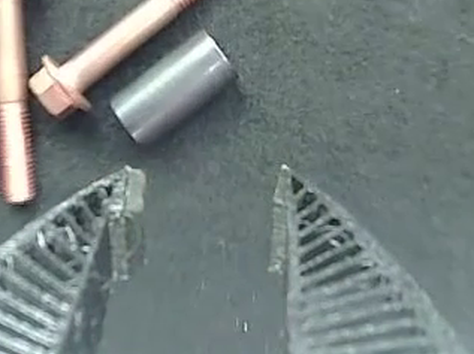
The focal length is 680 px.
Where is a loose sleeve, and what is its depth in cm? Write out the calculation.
Position in the image: (172, 87)
Endpoints: (123, 128), (221, 52)
Apparent size = sqrt((221 - 123)^2 + (128 - 52)^2) = 124 px
Actual size ≈ 3.6 cm
Distance from the camera = focal length * actual size / apparent size = 680 * 3.6 / 124 = 19.7 cm
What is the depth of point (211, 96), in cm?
20.1
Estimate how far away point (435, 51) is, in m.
0.200
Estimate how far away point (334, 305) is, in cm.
9.4
